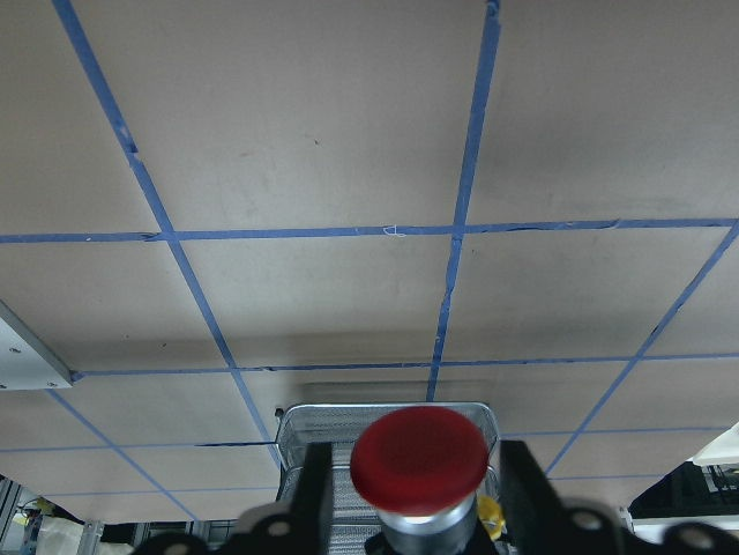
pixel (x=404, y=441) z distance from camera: 0.160 meters
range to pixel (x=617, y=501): 1.144 meters
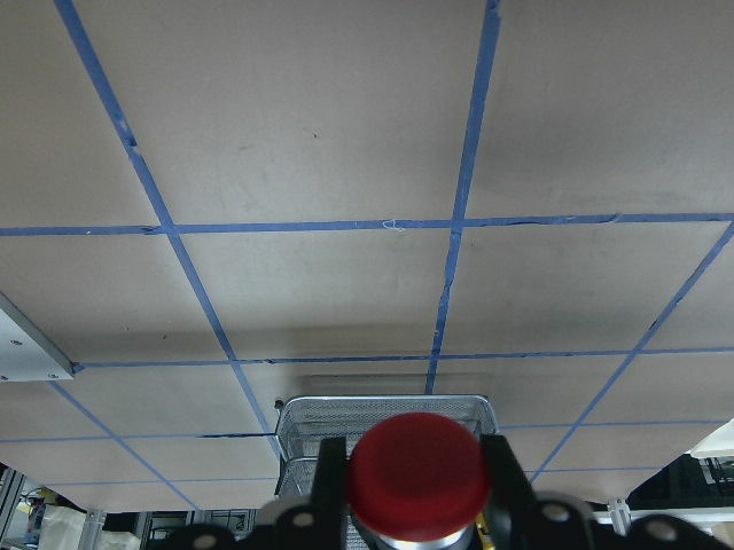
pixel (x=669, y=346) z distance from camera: 0.619 meters
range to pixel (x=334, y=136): 0.369 meters
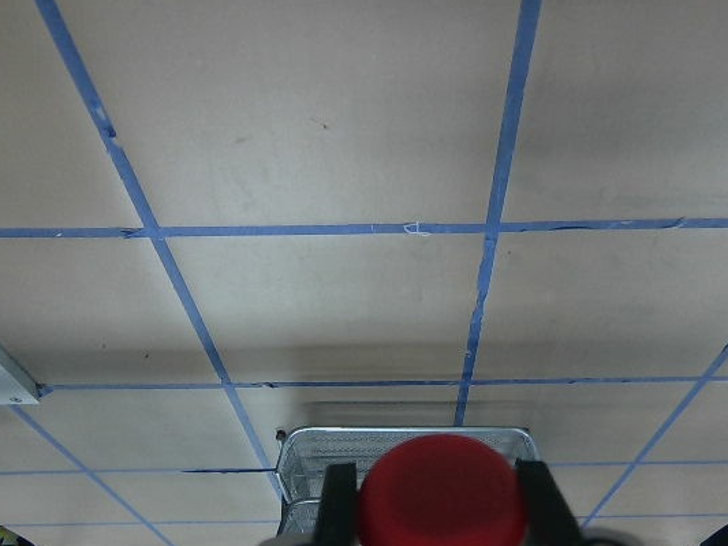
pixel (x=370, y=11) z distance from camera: 0.315 meters
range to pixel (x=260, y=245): 0.465 meters
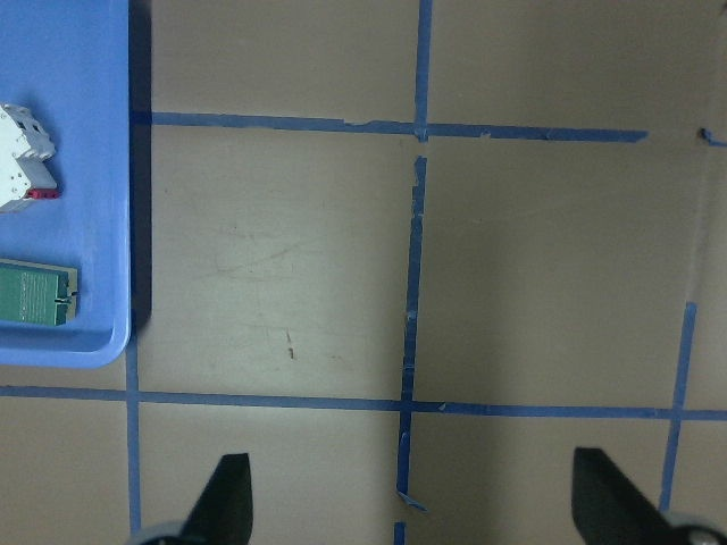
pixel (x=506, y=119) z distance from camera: 0.426 meters
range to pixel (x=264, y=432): 0.468 meters
